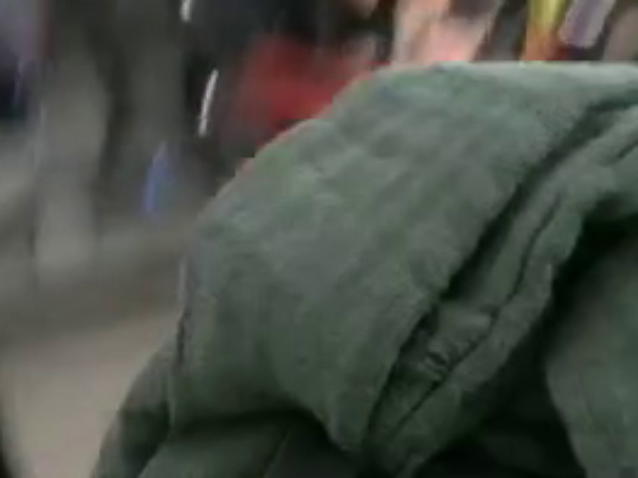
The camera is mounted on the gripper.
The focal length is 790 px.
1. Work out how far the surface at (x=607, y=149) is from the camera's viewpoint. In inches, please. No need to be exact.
~4 in
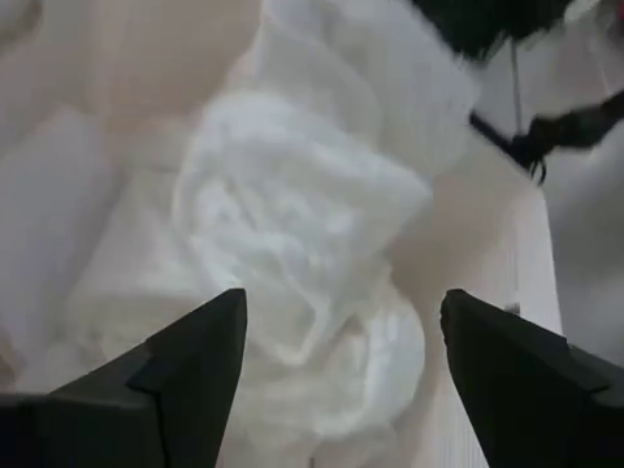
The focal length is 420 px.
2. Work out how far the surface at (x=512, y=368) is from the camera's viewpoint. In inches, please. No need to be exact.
~3 in
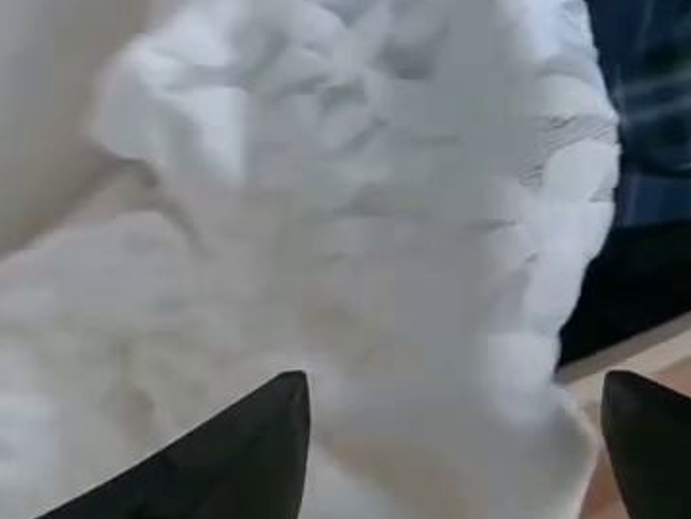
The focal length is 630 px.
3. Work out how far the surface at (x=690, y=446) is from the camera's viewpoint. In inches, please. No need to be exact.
~3 in
